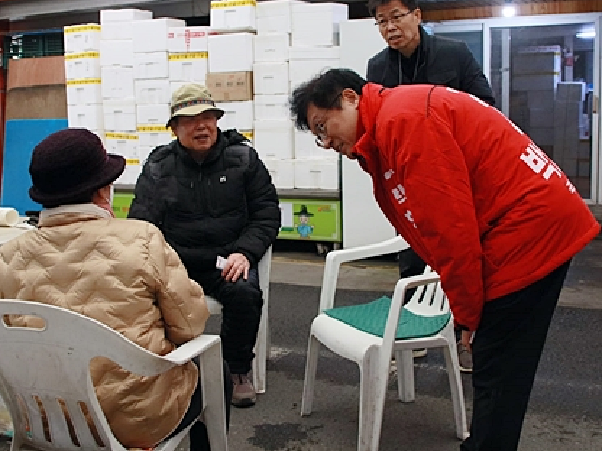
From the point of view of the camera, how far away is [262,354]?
3542 mm

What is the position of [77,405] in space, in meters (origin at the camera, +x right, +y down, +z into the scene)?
(-0.57, 0.46, 1.87)

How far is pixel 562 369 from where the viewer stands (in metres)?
3.83

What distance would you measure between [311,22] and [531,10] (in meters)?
3.01

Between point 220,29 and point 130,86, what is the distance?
1125 mm

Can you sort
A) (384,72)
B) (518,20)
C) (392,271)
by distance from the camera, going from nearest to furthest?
(384,72) < (392,271) < (518,20)

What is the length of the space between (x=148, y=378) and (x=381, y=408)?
112 centimetres

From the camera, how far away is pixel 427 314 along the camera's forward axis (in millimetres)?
3246

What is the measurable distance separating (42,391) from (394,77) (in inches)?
92.8

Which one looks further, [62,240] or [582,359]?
[582,359]

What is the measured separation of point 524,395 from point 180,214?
71.2 inches

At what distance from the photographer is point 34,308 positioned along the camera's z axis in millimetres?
1762

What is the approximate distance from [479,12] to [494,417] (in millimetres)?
6680

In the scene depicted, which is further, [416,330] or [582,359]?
[582,359]

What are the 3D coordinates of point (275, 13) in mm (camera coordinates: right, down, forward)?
(-213, -1785, 6160)

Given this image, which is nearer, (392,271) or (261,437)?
(261,437)

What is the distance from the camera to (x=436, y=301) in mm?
3265

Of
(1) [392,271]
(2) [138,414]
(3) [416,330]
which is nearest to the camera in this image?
(2) [138,414]

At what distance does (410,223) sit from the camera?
2193mm

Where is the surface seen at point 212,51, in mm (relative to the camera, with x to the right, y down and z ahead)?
(-781, -1530, 6412)

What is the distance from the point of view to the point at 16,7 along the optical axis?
884 cm

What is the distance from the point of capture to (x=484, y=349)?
220 centimetres

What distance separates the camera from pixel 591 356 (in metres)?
4.02
